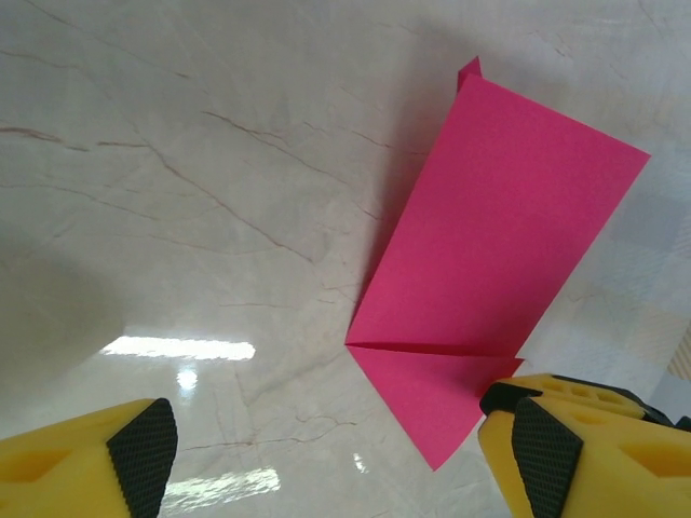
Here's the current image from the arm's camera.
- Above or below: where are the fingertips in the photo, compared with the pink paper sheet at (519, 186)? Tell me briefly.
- In the photo, the fingertips are below the pink paper sheet at (519, 186).
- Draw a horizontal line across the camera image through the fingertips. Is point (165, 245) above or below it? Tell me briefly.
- In the camera image, point (165, 245) is above the fingertips.
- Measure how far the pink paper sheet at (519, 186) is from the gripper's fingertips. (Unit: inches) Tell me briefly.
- The pink paper sheet at (519, 186) is located 3.9 inches from the end effector's fingertips.
